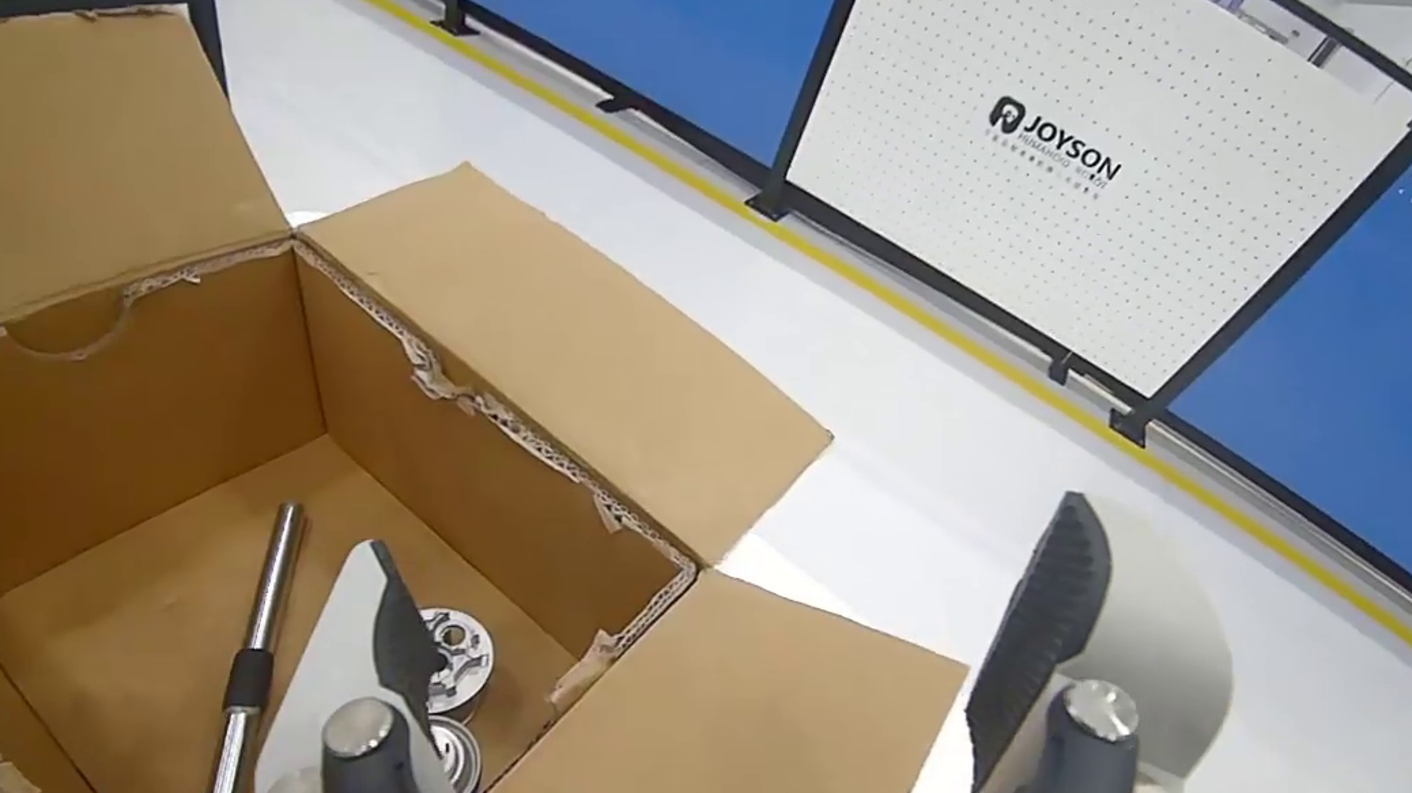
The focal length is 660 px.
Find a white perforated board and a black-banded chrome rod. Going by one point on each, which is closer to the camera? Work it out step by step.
White perforated board: at (1234, 146), depth ≈ 163.3 cm
Black-banded chrome rod: at (249, 680), depth ≈ 33.8 cm
Comparison: 33.8 < 163.3
Closer: black-banded chrome rod
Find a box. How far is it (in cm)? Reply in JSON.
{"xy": [128, 361], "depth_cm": 31.8}
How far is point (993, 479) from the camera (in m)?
1.715
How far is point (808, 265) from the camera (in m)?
2.106
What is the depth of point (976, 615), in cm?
139.4
